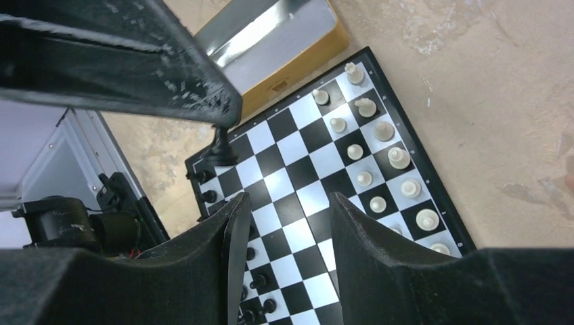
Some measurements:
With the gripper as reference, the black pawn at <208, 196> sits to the left.
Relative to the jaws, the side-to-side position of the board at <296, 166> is 0.6 centimetres to the right.
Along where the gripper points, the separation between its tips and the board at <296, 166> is 13.2 centimetres.
